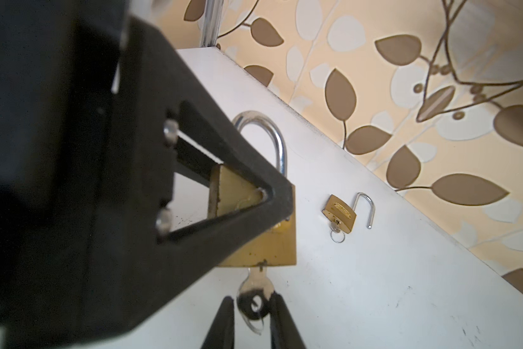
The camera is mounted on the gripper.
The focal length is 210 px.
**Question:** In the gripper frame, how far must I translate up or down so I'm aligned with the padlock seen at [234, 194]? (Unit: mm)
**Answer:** 45 millimeters up

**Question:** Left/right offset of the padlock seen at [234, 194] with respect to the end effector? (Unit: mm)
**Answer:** 6 millimeters to the left

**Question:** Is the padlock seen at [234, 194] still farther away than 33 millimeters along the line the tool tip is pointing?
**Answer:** no

